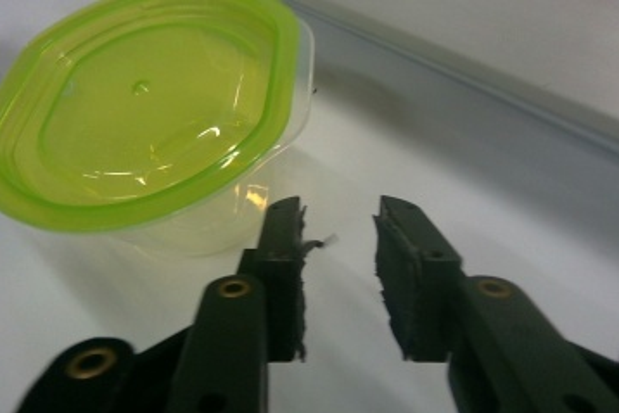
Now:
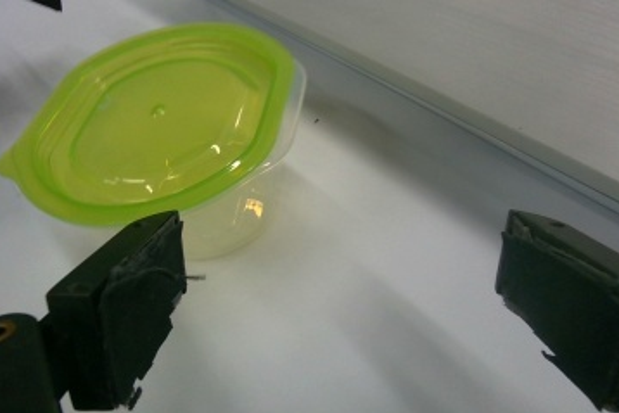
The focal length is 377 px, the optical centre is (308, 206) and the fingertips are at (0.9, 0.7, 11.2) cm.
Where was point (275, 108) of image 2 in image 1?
[282, 79]
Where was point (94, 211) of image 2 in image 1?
[76, 214]
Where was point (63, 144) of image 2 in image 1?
[28, 135]
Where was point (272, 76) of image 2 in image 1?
[274, 41]
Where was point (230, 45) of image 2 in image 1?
[219, 6]
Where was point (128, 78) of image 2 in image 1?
[99, 52]
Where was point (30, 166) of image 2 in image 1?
out of view
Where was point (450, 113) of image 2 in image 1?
[465, 73]
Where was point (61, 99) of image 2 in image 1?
[18, 82]
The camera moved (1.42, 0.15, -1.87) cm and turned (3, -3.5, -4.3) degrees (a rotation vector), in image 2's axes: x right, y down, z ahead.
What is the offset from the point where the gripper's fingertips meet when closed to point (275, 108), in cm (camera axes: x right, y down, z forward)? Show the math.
Same point in image 1: (282, 79)
Lens distortion: small
Corrected for the turn = (282, 79) rotated by (-3, 3.5, 4.3) degrees = (314, 100)
Parallax in x = 314 − 275 = 39 px
Pixels from centre = 314 − 308 = 6 px
Depth = (focal length × move right − pixels from centre × move ahead) / parallax = (377 × 1.42 − 6 × (-1.87)) / 39 = (535.34 − (-11.22)) / 39 = 546.56 / 39 = 14.0 cm
Right of the camera = (x − centre x) × depth / focal length = (275 − 308) × 14.0 / 377 = -1.2 cm
Down from the camera = (y − centre y) × depth / focal length = (108 − 206) × 14.0 / 377 = -3.6 cm
From the fingertips = (right, down, depth) − fingertips = (-1.2, -3.6, 14.0) − (0.9, 0.7, 11.2) = (-2.1, -4.3, 2.8) cm
Between the fingers? no
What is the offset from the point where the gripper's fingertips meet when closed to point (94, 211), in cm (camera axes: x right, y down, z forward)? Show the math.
Same point in image 1: (76, 214)
Lens distortion: small
Corrected for the turn = (76, 214) rotated by (-3, 3.5, 4.3) degrees = (106, 217)
Parallax in x = 106 − 94 = 12 px
Pixels from centre = 106 − 308 = -202 px
Depth = (focal length × move right − pixels from centre × move ahead) / parallax = (377 × 1.42 − (-202) × (-1.87)) / 12 = (535.34 − 377.74) / 12 = 157.6 / 12 = 13.1 cm
Right of the camera = (x − centre x) × depth / focal length = (94 − 308) × 13.1 / 377 = -7.4 cm
Down from the camera = (y − centre y) × depth / focal length = (211 − 206) × 13.1 / 377 = 0.2 cm
From the fingertips = (right, down, depth) − fingertips = (-7.4, 0.2, 13.1) − (0.9, 0.7, 11.2) = (-8.3, -0.5, 1.9) cm
Between the fingers? no
